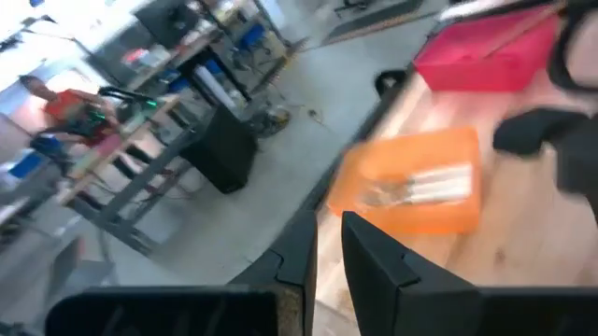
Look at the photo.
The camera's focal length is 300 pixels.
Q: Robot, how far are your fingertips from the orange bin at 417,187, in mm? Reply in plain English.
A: About 357 millimeters straight-line.
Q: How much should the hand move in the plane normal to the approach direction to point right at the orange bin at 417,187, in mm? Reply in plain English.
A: You'd move 153 millimeters right and 114 millimeters down.
